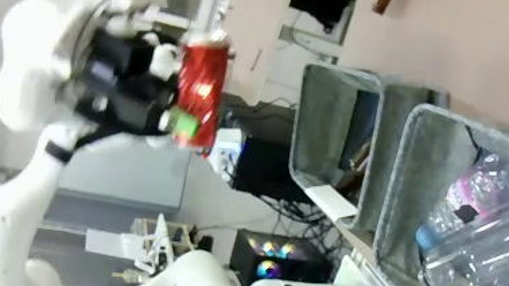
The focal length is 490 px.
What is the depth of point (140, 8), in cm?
54.7
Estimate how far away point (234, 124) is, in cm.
191.8
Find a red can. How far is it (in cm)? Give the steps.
Location: (201, 89)
Opposite edges: (192, 145), (208, 32)
Size in the image = √((208 − 192)² + (145 − 32)²) = 114 px
Real size ≈ 13.1 cm
Distance = focal length × real size / size in the image = 490 × 13.1 / 114 = 56.3 cm
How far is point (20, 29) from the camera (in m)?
0.57
